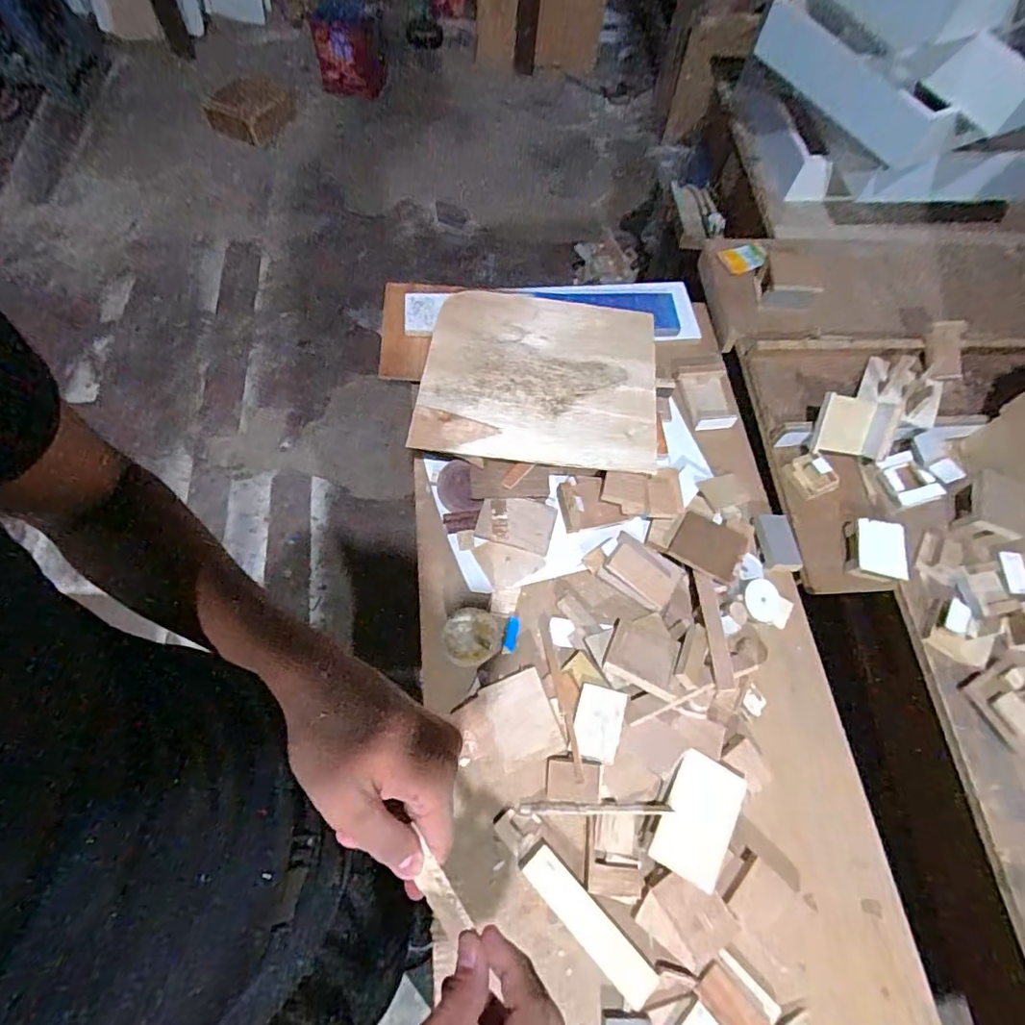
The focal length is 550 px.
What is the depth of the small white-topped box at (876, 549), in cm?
76.2
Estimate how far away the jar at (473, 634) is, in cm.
68.5
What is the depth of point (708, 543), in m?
0.75
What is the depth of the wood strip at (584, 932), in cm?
58.2
